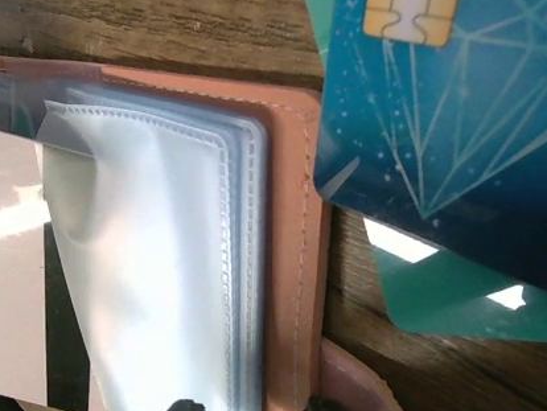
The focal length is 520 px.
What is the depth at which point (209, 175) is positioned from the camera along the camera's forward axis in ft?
0.28

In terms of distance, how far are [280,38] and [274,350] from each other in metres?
0.05

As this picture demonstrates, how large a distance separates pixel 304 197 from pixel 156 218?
34 mm

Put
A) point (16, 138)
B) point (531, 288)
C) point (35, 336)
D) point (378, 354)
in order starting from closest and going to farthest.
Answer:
point (531, 288) → point (378, 354) → point (16, 138) → point (35, 336)

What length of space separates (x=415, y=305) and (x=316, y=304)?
1.7 cm

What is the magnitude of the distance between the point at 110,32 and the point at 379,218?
0.235 ft

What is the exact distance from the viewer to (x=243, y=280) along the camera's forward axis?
0.09m

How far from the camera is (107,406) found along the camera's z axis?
0.14 metres

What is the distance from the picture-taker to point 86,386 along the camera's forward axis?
13.9cm

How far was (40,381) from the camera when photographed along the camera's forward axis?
0.455ft

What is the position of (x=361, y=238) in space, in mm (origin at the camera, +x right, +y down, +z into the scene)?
(13, 5, 78)

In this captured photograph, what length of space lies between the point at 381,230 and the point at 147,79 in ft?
0.18

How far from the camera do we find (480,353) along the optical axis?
0.230 feet

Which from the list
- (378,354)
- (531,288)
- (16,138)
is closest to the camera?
(531,288)

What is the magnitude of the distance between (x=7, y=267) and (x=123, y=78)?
0.06 m

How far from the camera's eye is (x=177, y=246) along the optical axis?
0.10 m

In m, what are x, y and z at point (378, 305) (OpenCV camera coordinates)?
(0.016, 0.016, 0.080)

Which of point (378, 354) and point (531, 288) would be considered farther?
point (378, 354)

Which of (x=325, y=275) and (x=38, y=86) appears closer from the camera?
(x=325, y=275)

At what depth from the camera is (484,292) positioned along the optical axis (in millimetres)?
66

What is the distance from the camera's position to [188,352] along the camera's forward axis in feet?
0.34

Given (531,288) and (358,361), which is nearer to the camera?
(531,288)

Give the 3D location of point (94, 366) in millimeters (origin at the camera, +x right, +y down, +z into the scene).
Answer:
(-49, 44, 136)
